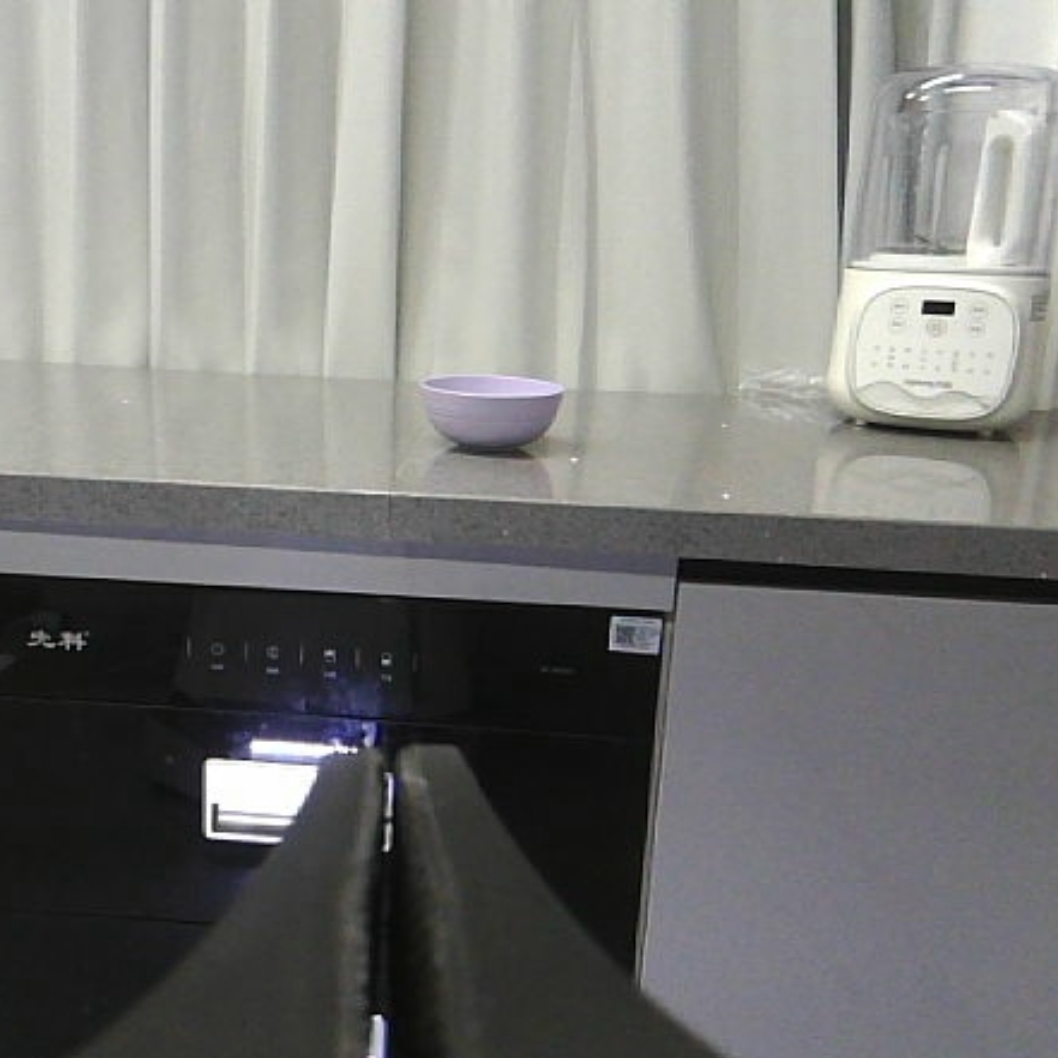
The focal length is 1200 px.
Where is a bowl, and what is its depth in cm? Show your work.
Pixel: (488, 413)
Endpoints: (428, 412), (555, 412)
Span in pixels = 555 - 428 = 127 px
Real span ≈ 11.3 cm
Depth = focal length * real span / span in pixels = 1200 * 11.3 / 127 = 106.8 cm
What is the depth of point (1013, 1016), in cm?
101.2
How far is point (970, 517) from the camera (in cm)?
90.8
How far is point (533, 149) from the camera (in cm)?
146.6
